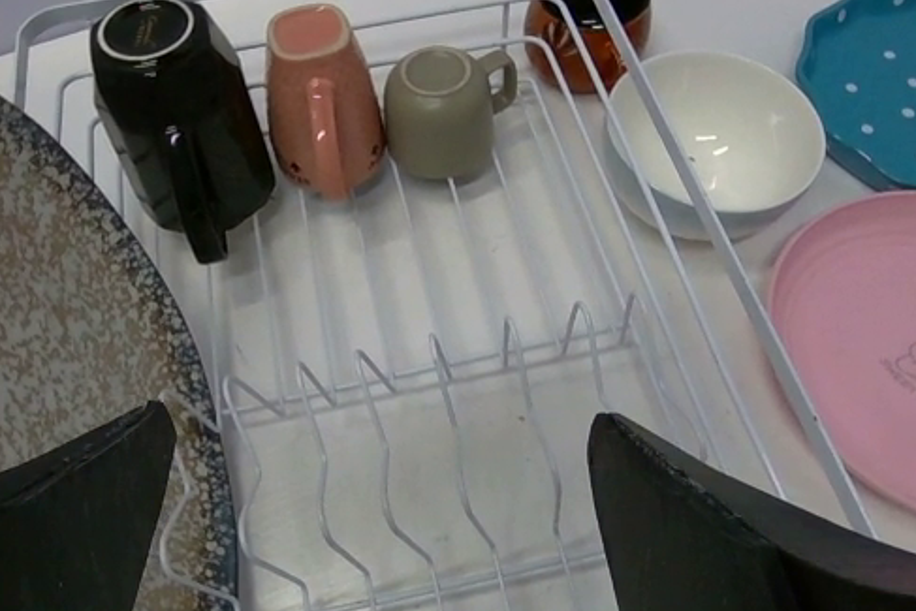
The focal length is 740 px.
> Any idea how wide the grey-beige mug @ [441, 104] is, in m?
0.064 meters
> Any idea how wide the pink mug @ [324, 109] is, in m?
0.059 meters
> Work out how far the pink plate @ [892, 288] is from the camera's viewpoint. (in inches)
16.2 inches
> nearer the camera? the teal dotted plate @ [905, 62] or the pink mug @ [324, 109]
the pink mug
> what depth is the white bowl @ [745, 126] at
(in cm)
43.5 centimeters
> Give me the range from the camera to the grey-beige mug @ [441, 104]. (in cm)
40.8 centimeters
